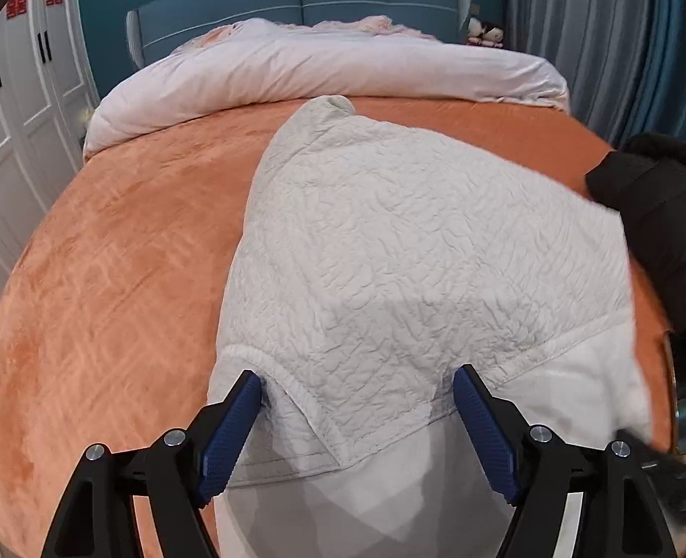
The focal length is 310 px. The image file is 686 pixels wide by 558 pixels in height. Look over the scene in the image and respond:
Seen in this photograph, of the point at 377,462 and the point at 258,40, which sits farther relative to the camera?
the point at 258,40

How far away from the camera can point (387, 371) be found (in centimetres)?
11.7

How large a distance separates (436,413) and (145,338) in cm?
30.3

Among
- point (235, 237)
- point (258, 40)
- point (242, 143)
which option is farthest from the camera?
point (258, 40)

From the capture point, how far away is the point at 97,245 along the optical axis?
0.397 metres

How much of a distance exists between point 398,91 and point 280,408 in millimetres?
861

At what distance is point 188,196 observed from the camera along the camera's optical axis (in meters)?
0.455

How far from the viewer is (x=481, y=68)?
2.317 ft

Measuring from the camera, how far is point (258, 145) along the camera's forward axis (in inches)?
21.86

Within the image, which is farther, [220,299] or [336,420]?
[220,299]

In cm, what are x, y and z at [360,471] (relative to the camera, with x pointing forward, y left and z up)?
(10.3, -0.6, -7.5)

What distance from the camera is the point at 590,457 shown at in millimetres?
55

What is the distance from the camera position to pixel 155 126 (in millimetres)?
736

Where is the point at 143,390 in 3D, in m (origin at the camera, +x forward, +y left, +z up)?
(0.239, 0.197, -0.105)

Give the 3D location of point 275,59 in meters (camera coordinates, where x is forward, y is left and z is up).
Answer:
(0.667, 0.193, 0.599)

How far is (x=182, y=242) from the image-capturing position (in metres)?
0.377

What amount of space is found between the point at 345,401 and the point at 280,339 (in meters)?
0.037

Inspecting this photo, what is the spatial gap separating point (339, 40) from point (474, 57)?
40.8cm

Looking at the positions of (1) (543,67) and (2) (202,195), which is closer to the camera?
(2) (202,195)

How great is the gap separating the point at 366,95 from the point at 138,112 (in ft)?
2.277

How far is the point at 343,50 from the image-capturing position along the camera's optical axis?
664 mm

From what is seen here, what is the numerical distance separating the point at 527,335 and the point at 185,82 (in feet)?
3.196

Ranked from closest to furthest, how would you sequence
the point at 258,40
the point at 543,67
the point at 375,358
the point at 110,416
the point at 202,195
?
1. the point at 375,358
2. the point at 110,416
3. the point at 202,195
4. the point at 258,40
5. the point at 543,67
